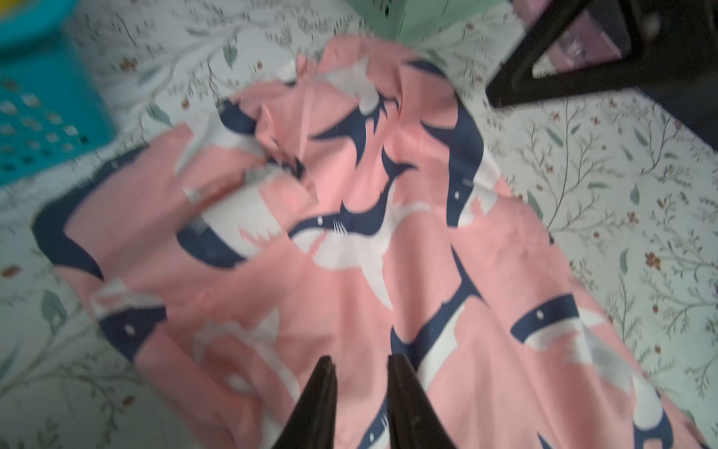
Operator: Are the gripper fingertips closer than 40 centimeters to the basket located at (405,21)? Format: JSON
Robot: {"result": true}
Operator: I'm aiming for the pink shark-printed fabric shorts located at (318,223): left or right from here? Format: JSON
Robot: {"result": "left"}
Operator: How far must I push the gripper forward so the fingertips line up with the pink shark-printed fabric shorts? Use centimetres. Format: JSON
Robot: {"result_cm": 11}
